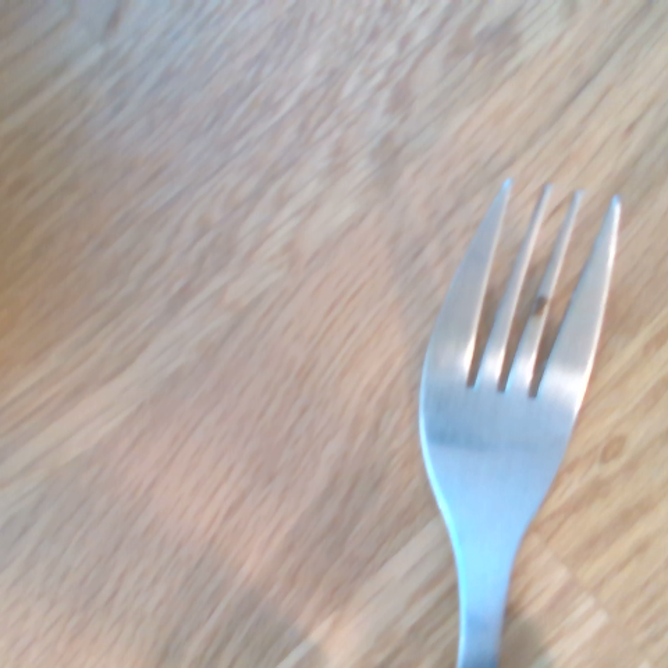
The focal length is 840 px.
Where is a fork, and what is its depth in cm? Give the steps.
Location: (493, 437)
Edge pixels: (420, 400), (567, 440)
Apparent size = √((567 - 420)² + (440 - 400)²) = 152 px
True size ≈ 2.7 cm
Depth = focal length · true size / apparent size = 840 · 2.7 / 152 = 14.9 cm
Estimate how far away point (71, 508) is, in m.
0.146
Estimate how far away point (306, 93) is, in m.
0.149
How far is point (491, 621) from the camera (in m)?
0.147
